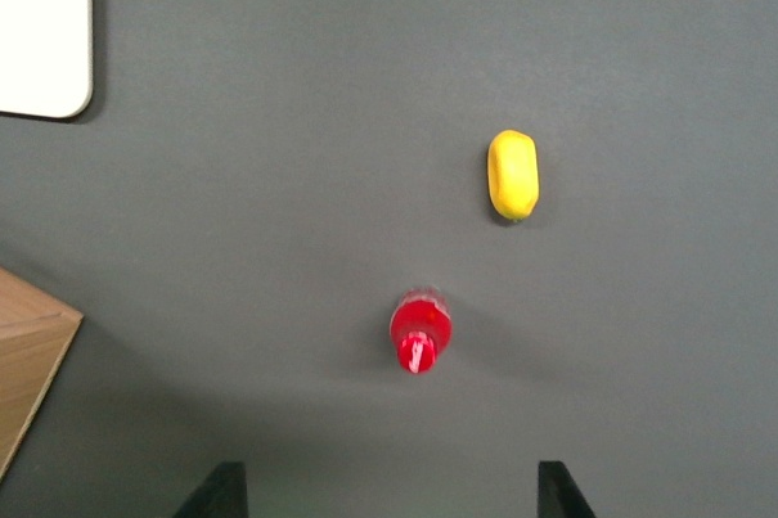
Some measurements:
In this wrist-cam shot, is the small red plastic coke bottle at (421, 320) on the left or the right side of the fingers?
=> For the small red plastic coke bottle at (421, 320), it's right.
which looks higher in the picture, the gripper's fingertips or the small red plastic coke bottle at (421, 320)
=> The small red plastic coke bottle at (421, 320) is higher in the picture.
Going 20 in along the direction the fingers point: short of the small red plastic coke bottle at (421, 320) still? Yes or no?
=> No.
